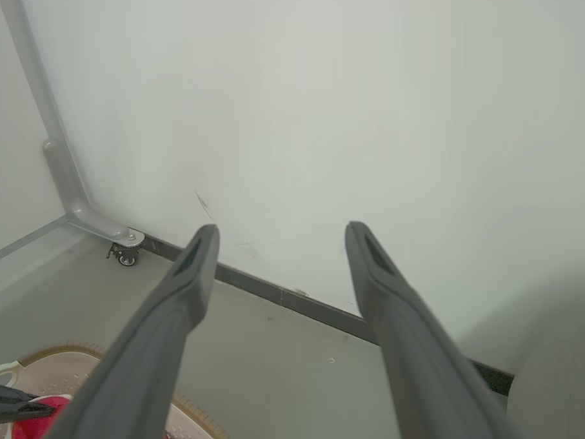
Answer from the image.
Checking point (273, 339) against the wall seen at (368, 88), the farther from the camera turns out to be point (273, 339).
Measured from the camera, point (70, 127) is 22.6 in away.
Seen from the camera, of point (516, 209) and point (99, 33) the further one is point (99, 33).
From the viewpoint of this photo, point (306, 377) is 19.0 in away.
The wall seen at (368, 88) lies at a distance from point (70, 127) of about 21.8 in.
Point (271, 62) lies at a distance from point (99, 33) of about 11.2 in.
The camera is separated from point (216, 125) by 17.4 in.
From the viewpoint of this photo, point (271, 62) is 14.3 in away.
